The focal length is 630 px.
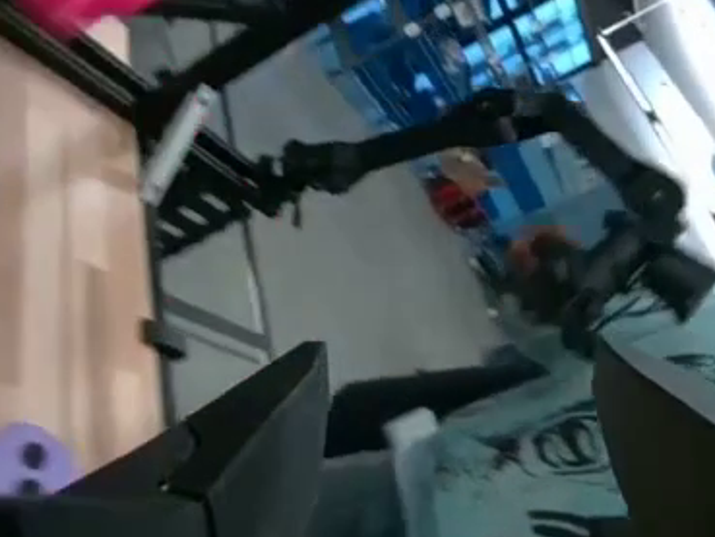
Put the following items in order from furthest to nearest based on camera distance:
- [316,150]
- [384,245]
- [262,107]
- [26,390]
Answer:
[384,245]
[262,107]
[316,150]
[26,390]

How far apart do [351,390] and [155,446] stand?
151.7cm

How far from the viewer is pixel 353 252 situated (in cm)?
375.4

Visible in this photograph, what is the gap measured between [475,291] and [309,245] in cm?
293.2

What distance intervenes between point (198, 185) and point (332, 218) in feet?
9.352

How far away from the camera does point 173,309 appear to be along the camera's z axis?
82.59 inches

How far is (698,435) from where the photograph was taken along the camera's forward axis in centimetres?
7.2

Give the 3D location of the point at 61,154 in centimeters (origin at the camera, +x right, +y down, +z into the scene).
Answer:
(-29.1, -11.3, 64.4)

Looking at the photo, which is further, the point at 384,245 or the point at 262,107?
the point at 384,245

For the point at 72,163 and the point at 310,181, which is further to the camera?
the point at 310,181

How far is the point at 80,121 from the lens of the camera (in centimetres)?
69.6

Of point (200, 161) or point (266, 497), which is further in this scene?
point (200, 161)

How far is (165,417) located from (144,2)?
1.521 ft

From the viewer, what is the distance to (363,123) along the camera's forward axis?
5131mm

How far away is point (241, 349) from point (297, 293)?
24.29 inches

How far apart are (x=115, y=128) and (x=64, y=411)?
14.28 inches

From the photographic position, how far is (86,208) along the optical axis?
0.643 metres

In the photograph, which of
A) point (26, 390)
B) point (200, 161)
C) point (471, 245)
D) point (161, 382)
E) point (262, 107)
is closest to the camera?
point (26, 390)

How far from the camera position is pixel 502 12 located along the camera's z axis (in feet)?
16.121

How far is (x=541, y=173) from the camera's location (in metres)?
5.674

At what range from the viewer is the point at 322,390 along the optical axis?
0.098 metres

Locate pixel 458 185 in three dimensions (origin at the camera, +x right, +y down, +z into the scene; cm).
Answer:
(98.3, -80.6, 600.3)

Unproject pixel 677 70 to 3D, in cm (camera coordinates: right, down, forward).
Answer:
(241.3, -149.2, 448.5)
